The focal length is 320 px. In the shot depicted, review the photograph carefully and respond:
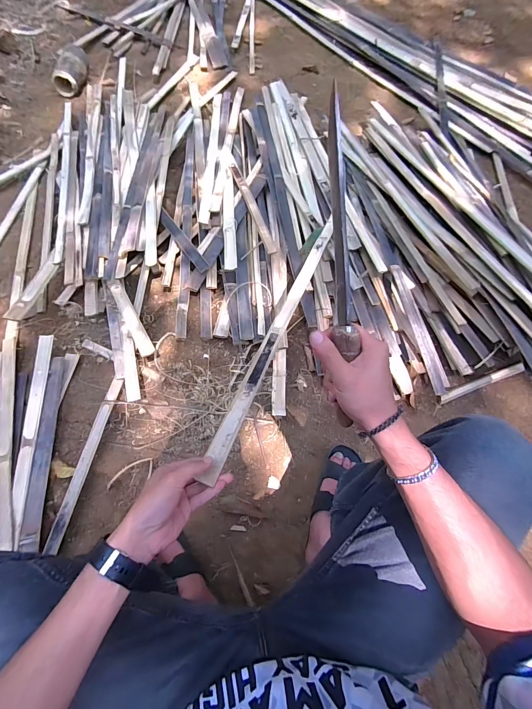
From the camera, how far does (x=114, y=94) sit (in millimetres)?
1335

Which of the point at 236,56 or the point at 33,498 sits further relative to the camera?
the point at 236,56

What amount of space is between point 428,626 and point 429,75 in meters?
1.955

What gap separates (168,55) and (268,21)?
70.2cm

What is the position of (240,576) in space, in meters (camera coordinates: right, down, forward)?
(-0.055, 0.473, 0.682)

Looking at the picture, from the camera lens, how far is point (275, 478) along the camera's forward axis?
757 millimetres

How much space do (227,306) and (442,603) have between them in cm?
72.9

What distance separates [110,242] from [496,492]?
1008 millimetres

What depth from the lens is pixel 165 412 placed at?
796mm

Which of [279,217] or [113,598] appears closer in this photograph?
[113,598]

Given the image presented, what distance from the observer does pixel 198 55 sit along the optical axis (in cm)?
150.0

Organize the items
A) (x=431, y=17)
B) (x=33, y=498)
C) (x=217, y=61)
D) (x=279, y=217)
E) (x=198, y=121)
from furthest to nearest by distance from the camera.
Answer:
(x=431, y=17) → (x=217, y=61) → (x=198, y=121) → (x=279, y=217) → (x=33, y=498)

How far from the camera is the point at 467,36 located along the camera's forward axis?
168.5 centimetres

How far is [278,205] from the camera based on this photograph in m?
1.003

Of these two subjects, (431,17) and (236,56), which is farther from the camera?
(431,17)

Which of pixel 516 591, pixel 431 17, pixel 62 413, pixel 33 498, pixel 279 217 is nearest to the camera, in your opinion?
pixel 516 591

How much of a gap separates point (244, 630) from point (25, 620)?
267 millimetres

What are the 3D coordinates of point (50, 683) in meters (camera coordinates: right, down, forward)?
(-0.187, 0.285, 0.278)

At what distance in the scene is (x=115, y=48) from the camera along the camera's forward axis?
150.4 cm

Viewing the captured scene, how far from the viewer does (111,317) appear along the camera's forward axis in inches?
33.43

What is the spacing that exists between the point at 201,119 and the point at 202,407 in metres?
1.170

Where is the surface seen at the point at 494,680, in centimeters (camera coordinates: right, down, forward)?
(19.5, 27.9, 27.3)

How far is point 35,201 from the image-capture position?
1100 millimetres
